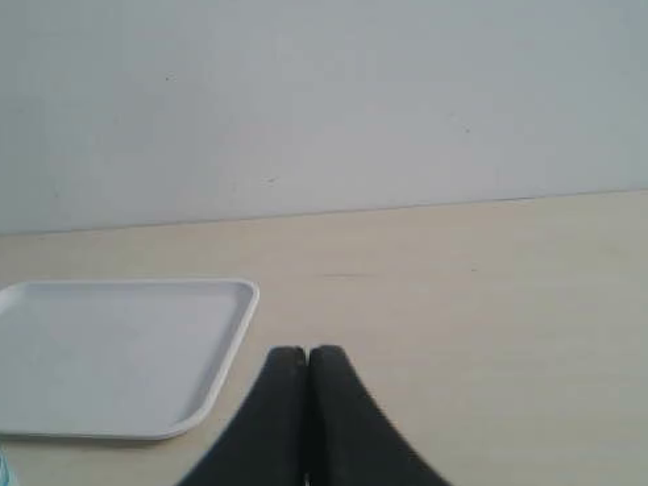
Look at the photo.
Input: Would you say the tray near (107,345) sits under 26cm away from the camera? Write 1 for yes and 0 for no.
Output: 0
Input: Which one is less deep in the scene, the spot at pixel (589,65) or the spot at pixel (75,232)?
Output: spot at pixel (589,65)
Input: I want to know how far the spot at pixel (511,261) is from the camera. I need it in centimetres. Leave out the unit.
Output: 56.6
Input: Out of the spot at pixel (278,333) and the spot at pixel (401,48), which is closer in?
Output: spot at pixel (278,333)
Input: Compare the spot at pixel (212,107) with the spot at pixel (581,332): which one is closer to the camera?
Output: spot at pixel (581,332)
